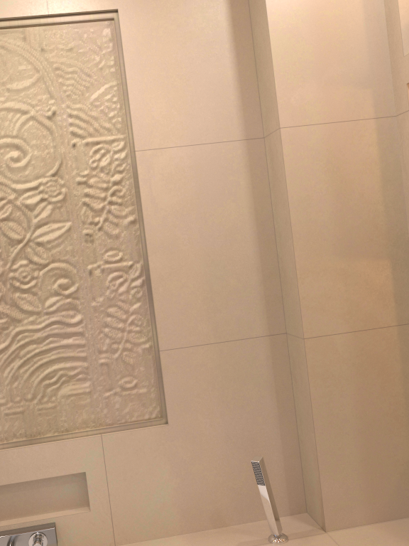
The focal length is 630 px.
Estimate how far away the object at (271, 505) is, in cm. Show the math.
Edge pixels: (253, 459), (279, 543)
Real size: about 26.4 cm
Size in the image = sqrt((279 - 253)^2 + (543 - 459)^2) = 88 px
Depth = focal length * real size / size in the image = 630 * 26.4 / 88 = 189.0 cm
